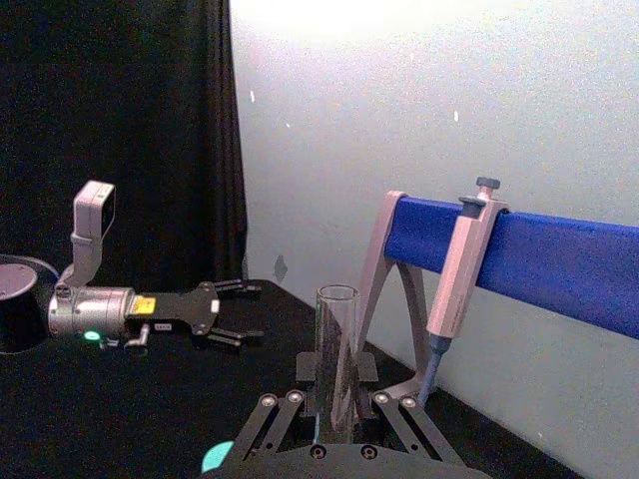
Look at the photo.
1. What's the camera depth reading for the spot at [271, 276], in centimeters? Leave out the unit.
100.8
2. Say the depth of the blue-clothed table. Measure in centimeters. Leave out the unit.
No blue-clothed table in this image
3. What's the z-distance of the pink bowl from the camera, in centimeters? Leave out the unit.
Not in this picture
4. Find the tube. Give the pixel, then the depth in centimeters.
[337, 349], 14.1cm
